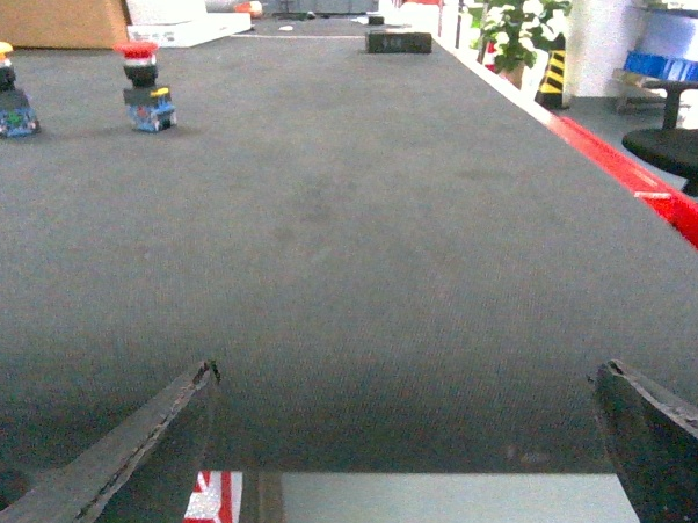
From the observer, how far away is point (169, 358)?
20.0 cm

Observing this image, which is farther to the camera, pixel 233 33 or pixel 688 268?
pixel 233 33

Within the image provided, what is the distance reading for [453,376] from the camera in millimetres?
201

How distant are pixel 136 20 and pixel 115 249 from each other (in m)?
1.081

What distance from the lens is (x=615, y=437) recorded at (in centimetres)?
9.1

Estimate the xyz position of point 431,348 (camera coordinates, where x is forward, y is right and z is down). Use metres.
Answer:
(0.206, 0.037, 0.039)

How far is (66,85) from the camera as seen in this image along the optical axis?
2.292 ft

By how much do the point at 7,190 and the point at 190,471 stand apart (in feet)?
1.125

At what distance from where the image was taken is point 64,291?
23.5 cm

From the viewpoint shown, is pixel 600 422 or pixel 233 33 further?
pixel 233 33

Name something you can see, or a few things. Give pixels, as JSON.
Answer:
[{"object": "black stool", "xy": [682, 151]}]

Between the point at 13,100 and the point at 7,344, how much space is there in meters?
0.340

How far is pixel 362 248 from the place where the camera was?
26.6 cm

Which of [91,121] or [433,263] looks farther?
[91,121]

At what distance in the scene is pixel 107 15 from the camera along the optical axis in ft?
3.473

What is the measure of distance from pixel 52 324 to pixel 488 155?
34.7 centimetres

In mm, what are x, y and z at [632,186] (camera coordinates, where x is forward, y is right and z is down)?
(355, 219, -58)

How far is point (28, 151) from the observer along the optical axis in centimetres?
41.6
